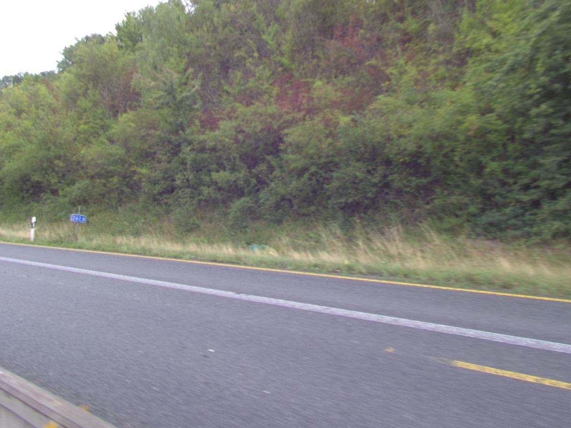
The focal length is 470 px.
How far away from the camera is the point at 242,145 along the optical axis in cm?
1855

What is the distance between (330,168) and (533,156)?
5.20m

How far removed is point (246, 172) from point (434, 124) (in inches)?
247

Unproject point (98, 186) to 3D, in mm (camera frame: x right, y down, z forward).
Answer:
(-8655, -1229, 21054)

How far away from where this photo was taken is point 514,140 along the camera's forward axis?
1128 centimetres

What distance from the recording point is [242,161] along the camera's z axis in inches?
648

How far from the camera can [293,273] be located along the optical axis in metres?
10.0

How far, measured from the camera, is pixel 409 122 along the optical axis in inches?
500

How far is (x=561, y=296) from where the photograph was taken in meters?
7.68

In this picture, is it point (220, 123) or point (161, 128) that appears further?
point (161, 128)

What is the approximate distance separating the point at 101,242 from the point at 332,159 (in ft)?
28.3

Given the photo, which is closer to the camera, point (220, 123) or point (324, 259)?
point (324, 259)

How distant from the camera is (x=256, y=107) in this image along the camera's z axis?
723 inches

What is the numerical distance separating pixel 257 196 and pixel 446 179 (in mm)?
6062

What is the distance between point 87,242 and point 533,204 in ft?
46.5

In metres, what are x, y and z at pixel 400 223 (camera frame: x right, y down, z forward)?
(2.98, 0.24, 12.74)

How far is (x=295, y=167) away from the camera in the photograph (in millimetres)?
14210

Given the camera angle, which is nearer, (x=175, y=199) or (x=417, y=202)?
(x=417, y=202)

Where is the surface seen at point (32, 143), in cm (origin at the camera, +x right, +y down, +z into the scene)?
(-1622, -440, 2863)

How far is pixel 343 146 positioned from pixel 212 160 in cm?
487

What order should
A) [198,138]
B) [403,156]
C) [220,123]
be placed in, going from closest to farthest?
[403,156] → [198,138] → [220,123]

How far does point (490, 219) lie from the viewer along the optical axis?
11306 mm

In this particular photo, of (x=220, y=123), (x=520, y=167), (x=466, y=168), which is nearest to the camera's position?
(x=520, y=167)
